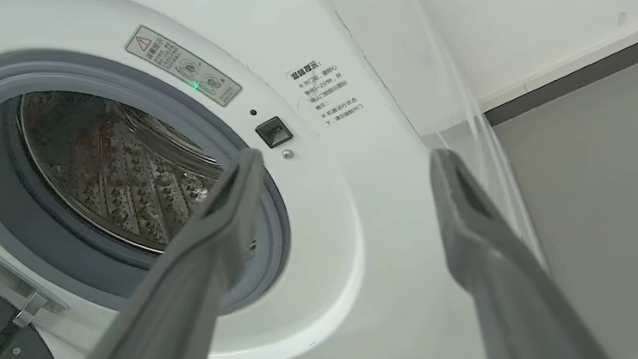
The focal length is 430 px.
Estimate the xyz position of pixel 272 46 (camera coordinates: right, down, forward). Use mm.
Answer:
(-30, -85, 265)

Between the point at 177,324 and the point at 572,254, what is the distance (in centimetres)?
70.6

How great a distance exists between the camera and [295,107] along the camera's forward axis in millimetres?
292

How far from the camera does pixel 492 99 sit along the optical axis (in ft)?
3.003

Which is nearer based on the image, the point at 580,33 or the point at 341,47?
the point at 341,47

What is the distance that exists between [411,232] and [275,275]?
0.165m

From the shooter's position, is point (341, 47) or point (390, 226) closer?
point (341, 47)

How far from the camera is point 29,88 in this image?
34.2 cm

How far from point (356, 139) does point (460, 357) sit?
307 millimetres

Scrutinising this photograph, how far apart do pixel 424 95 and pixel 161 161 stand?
1.962 feet

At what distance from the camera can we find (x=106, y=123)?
755mm

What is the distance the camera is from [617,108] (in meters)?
0.762

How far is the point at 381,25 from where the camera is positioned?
1.131ft

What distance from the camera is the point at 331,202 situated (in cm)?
37.2

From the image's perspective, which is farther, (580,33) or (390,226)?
(580,33)

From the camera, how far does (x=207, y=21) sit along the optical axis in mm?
260

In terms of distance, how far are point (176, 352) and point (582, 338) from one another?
0.200 feet

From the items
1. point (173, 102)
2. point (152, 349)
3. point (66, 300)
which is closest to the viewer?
point (152, 349)

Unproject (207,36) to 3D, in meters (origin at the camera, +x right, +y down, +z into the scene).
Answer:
(-0.072, -0.092, 0.267)

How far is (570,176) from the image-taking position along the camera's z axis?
73.3cm

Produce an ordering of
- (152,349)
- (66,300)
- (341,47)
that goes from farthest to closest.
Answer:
(66,300), (341,47), (152,349)

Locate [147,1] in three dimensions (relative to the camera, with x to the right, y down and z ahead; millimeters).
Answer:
(-107, -111, 258)

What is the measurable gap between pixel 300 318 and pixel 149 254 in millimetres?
238
